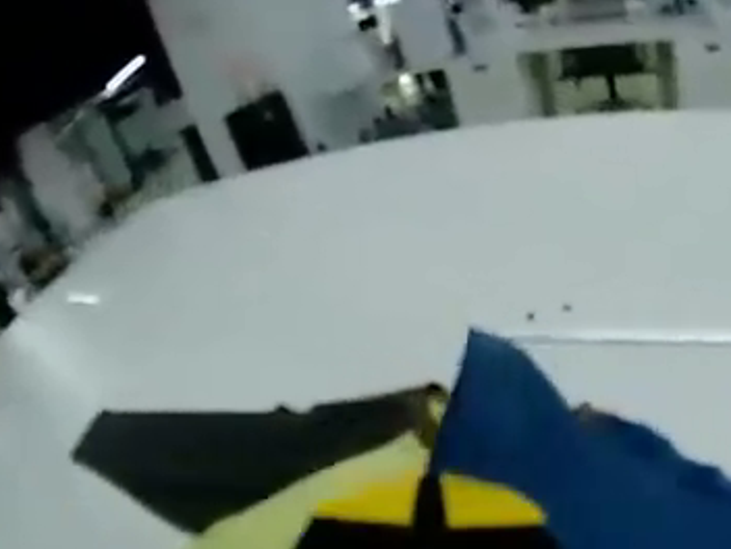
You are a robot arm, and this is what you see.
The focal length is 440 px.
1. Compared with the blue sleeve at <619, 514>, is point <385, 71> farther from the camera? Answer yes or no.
Yes
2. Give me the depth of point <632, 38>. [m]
About 1.672 m
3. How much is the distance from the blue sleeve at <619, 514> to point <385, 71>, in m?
About 2.517 m
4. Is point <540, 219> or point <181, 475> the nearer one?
Point <181, 475>
